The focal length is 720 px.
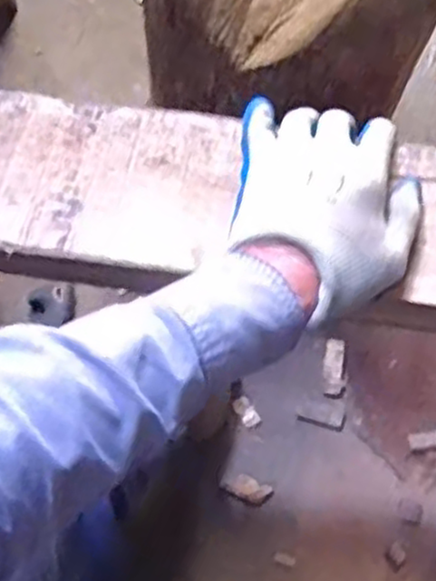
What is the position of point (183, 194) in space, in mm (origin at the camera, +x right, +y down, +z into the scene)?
(-22, -63, 470)

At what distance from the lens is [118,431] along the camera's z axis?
1.108 feet

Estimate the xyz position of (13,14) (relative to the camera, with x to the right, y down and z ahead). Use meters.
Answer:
(-0.327, -0.446, 1.172)

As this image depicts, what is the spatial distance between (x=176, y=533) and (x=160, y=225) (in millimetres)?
511

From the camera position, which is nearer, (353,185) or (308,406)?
(353,185)

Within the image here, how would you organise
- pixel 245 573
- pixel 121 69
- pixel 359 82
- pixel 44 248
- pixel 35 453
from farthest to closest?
pixel 121 69
pixel 245 573
pixel 359 82
pixel 44 248
pixel 35 453

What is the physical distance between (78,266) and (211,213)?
0.092 meters

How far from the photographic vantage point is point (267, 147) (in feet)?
1.473

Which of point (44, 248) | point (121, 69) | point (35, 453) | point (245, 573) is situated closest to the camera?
point (35, 453)

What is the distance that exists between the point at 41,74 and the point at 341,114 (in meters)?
0.837

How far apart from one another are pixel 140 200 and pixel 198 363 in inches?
5.99

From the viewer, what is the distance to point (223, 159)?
0.479 metres

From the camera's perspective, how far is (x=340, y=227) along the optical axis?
406 mm

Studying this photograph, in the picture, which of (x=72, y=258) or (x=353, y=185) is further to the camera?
(x=72, y=258)

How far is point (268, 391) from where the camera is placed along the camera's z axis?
36.51 inches

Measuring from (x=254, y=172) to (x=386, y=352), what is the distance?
1.879 feet

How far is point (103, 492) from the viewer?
1.656 ft

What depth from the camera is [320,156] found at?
437 millimetres

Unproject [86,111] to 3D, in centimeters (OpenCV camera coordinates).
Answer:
(-9.0, -12.5, 50.1)

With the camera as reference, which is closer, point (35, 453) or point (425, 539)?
point (35, 453)

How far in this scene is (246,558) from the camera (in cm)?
86.0

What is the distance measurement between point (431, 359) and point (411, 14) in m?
0.453

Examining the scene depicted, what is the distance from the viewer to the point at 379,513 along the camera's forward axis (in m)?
0.871
